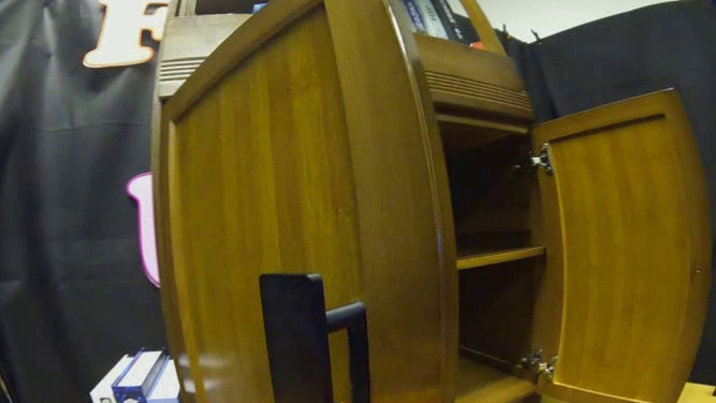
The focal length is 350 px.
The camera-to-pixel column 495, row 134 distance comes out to 20.3 inches.
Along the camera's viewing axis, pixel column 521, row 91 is 19.9 inches out.
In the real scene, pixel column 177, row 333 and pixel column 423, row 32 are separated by 28.1 inches, point to point.
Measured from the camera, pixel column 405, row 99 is 5.1 inches away.
